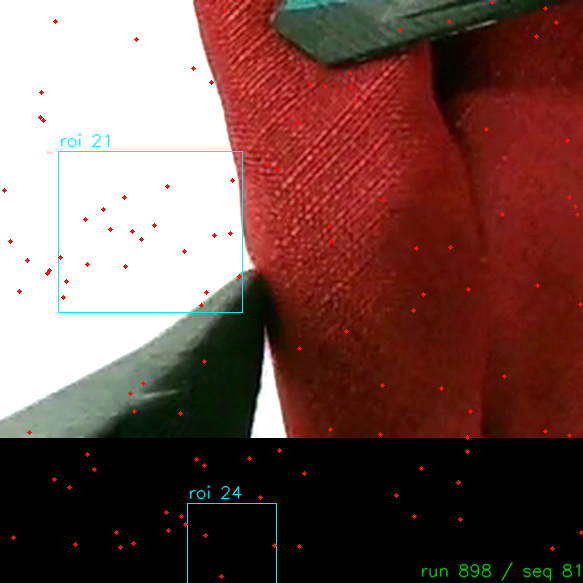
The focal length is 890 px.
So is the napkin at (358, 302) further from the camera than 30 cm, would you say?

No

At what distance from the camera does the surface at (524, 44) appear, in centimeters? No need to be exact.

16

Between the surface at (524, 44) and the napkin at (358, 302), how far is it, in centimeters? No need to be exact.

6

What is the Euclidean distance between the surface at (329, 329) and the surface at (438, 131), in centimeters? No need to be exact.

4

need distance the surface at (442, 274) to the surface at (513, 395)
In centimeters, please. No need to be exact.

4

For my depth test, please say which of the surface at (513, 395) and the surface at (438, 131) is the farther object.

surface at (513, 395)

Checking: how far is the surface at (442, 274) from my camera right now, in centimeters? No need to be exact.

15

